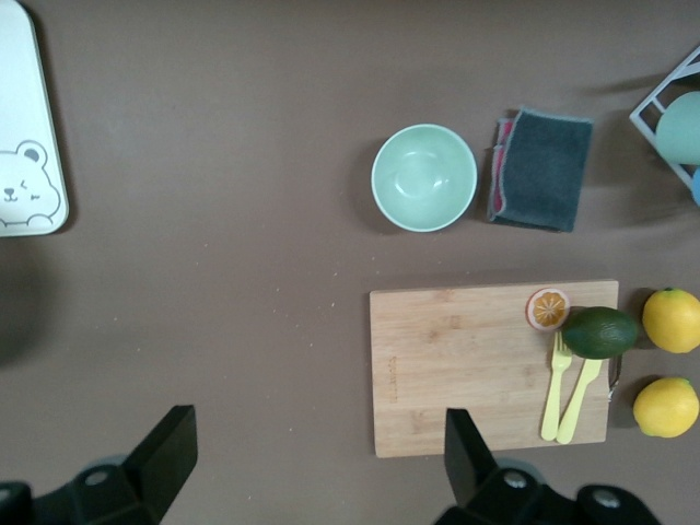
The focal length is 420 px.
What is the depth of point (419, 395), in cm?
57.3
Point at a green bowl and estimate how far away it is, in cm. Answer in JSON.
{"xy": [423, 170], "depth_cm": 51.4}
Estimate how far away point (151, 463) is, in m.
0.116
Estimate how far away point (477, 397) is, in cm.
57.6
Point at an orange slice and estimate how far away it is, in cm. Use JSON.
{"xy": [548, 305], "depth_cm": 55.0}
